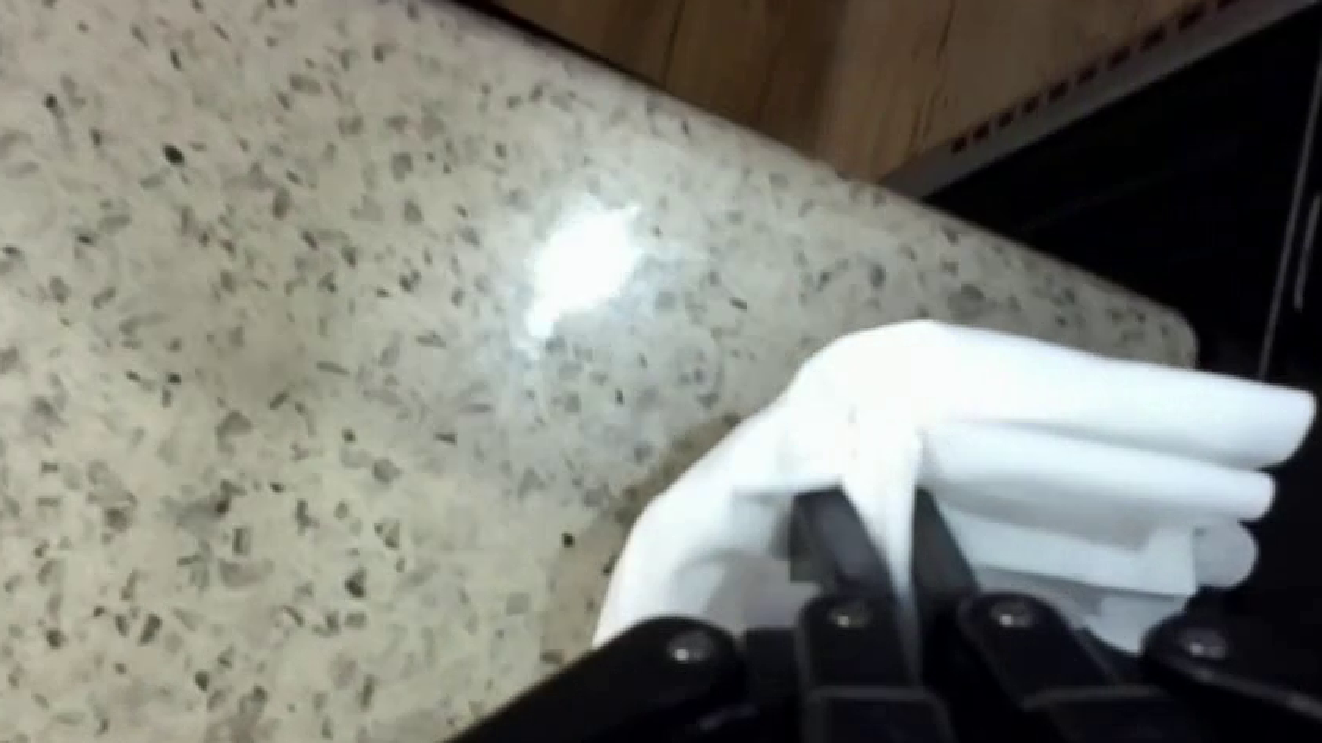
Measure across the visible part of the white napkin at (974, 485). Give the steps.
True size ≈ 9.1 cm
Endpoints: (678, 480), (1272, 491)
Apparent size = √((1272 - 678)² + (491 - 480)²) = 594 px
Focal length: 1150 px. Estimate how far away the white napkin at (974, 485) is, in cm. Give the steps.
Distance from the camera = focal length × true size / apparent size = 1150 × 9.1 / 594 = 17.6 cm
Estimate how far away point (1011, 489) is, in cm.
16.8
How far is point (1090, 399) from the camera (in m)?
0.17
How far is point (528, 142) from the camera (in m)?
0.20
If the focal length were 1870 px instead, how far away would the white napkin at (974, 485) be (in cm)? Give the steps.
Distance from the camera = focal length × true size / apparent size = 1870 × 9.1 / 594 = 28.6 cm
